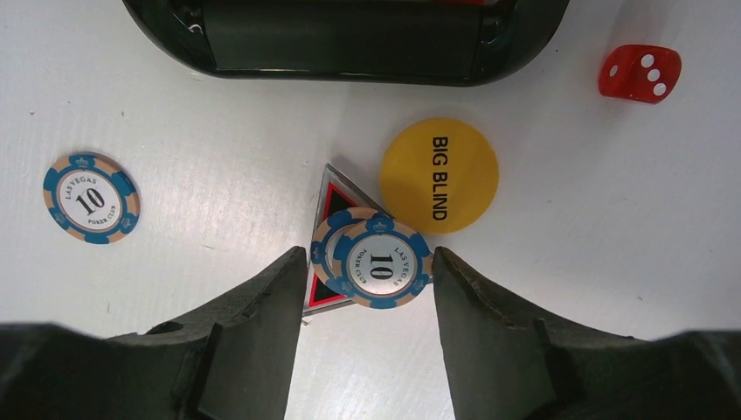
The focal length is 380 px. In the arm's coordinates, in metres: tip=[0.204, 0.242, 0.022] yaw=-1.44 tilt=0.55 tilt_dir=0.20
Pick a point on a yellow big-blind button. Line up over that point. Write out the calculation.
Yellow big-blind button: at (439, 177)
Spot straight below the gripper: (369, 252)
Error right in the image ≈ 0.028 m
Error up in the image ≈ 0.028 m
Image right, in the arm's axes = (cos(yaw), sin(yaw)) = (cos(-1.44), sin(-1.44)) = (0.130, -0.991)
Image up, in the arm's axes = (-sin(yaw), cos(yaw)) = (0.991, 0.130)
Move = error right × image right + error up × image up = 0.028 × (0.130, -0.991) + 0.028 × (0.991, 0.130) = (0.031, -0.024) m
New position = tip + move = (0.204, 0.242) + (0.031, -0.024) = (0.235, 0.218) m
Distance to move = √(0.031² + (-0.024)²) = 0.039 m
Lined up already (within 0.02 m)? 0.039 ≥ 0.02, so no
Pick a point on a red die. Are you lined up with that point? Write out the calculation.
Red die: at (639, 74)
Spot straight below the gripper: (369, 252)
Error right in the image ≈ 0.090 m
Error up in the image ≈ 0.067 m
Image right, in the arm's axes = (cos(yaw), sin(yaw)) = (cos(-1.44), sin(-1.44)) = (0.130, -0.991)
Image up, in the arm's axes = (-sin(yaw), cos(yaw)) = (0.991, 0.130)
Move = error right × image right + error up × image up = 0.090 × (0.130, -0.991) + 0.067 × (0.991, 0.130) = (0.078, -0.080) m
New position = tip + move = (0.204, 0.242) + (0.078, -0.080) = (0.282, 0.162) m
Distance to move = √(0.078² + (-0.080)²) = 0.112 m
Lined up (within 0.02 m)? 0.112 ≥ 0.02, so no
